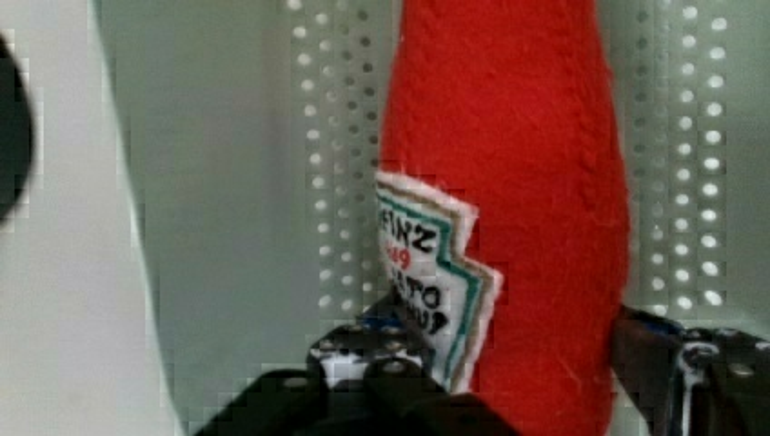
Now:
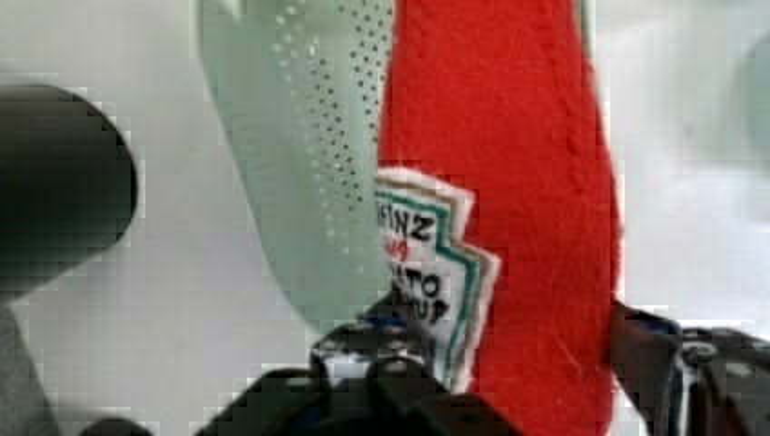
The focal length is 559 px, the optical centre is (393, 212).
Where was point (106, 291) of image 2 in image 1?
out of view
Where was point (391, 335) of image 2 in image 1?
on the gripper
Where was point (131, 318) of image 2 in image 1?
out of view
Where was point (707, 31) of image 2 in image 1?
out of view
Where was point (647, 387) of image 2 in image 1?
on the gripper
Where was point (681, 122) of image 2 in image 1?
out of view
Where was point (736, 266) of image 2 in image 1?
out of view
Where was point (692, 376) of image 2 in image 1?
on the gripper
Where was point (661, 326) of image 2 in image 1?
on the gripper
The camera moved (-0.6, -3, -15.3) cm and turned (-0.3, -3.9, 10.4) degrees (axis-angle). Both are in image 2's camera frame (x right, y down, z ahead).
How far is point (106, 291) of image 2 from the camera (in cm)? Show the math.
Same point in image 1: out of view, so can't triangulate
Depth ≈ 30.3 cm
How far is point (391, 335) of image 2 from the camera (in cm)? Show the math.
Same point in image 1: it moves with the camera, so can't triangulate
Depth ≈ 12.8 cm
